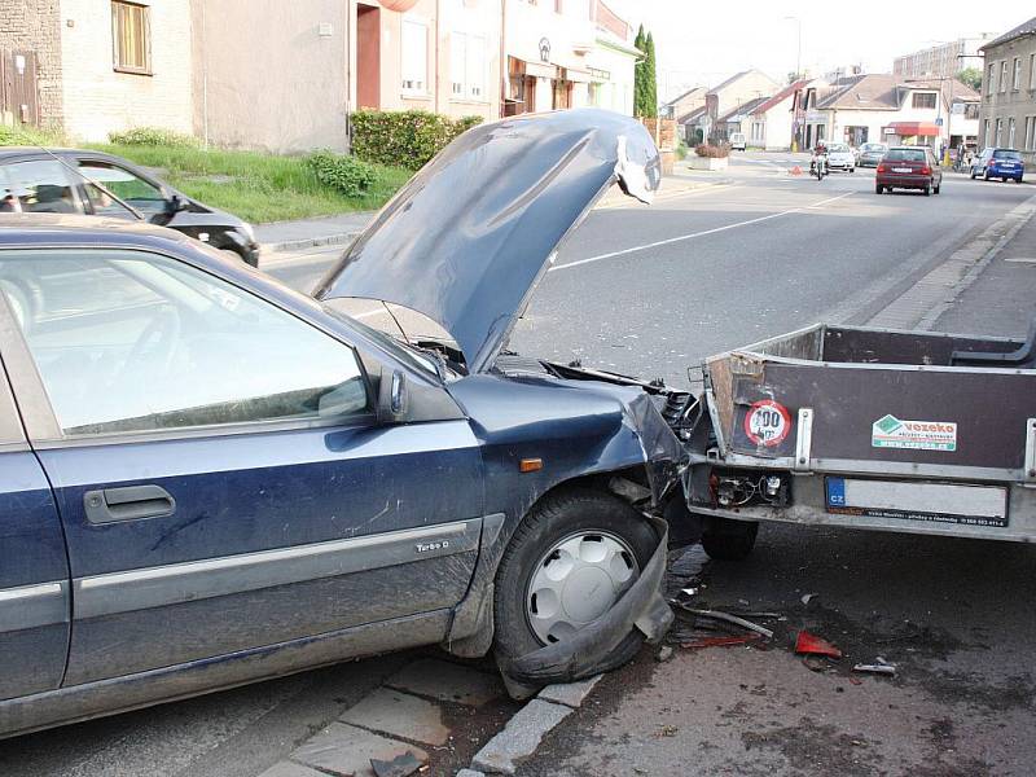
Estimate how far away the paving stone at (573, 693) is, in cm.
396.9
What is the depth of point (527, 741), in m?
3.658
